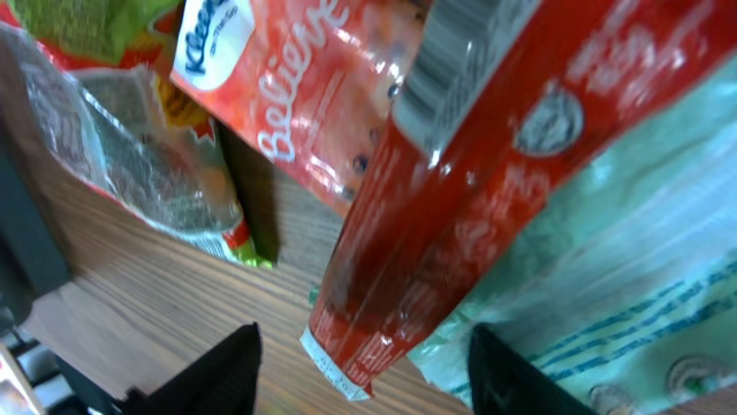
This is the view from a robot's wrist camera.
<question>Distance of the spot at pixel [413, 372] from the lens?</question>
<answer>Its depth is about 150 mm.</answer>
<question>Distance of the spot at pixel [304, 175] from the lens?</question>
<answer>Its depth is about 94 mm.</answer>
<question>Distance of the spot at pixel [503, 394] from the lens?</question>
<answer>Its depth is about 72 mm.</answer>
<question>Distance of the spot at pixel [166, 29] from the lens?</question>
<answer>Its depth is about 111 mm.</answer>
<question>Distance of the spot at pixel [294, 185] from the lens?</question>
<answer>Its depth is about 140 mm.</answer>
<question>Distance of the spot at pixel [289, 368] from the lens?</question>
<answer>Its depth is about 199 mm.</answer>
